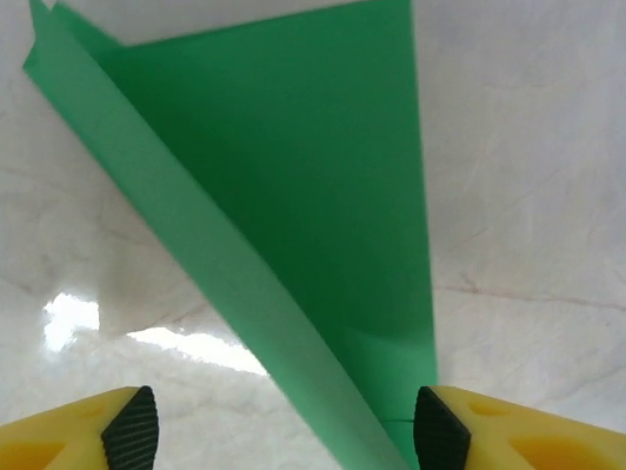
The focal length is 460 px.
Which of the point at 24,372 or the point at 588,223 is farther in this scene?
the point at 588,223

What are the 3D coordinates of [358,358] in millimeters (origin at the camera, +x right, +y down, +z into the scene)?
(12, 34, 127)

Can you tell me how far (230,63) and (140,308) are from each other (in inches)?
2.46

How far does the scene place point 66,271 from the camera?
10.6cm

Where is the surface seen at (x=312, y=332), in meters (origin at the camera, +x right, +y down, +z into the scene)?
(0.000, 0.026, 0.122)

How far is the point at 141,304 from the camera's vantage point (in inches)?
4.43

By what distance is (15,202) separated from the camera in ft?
0.327

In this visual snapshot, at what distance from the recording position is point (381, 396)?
5.20 inches

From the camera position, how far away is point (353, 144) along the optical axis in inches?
4.38

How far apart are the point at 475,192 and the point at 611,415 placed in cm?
9.4

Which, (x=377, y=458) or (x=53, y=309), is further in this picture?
(x=377, y=458)

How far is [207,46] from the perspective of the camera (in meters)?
0.099

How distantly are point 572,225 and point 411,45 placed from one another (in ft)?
0.221

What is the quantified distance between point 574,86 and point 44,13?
4.88 inches

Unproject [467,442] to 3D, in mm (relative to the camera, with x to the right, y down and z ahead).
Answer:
(23, 31, 70)

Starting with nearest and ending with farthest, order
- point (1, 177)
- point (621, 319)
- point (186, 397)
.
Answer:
point (1, 177)
point (186, 397)
point (621, 319)

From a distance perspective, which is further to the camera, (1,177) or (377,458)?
(377,458)

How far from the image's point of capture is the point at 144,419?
84 mm

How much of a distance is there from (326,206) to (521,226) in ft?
0.180

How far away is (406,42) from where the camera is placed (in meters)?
0.107

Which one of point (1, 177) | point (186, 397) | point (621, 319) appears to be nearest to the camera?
point (1, 177)

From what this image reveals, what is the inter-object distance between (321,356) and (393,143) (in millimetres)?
59

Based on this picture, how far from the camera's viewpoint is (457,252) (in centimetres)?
12.6
